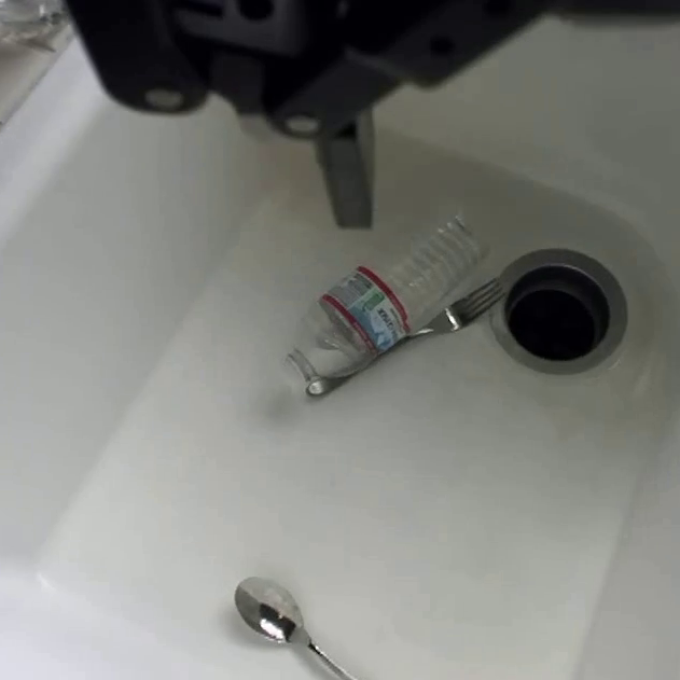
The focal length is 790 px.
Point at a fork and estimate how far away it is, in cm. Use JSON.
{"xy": [470, 306], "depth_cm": 42.8}
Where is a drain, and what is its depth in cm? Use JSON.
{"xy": [561, 322], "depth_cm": 42.8}
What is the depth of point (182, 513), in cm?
38.6
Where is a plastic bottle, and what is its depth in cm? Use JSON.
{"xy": [331, 347], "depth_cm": 40.9}
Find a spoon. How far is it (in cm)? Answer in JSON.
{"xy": [260, 611], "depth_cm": 36.6}
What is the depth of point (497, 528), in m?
0.390
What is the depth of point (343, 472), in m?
0.397
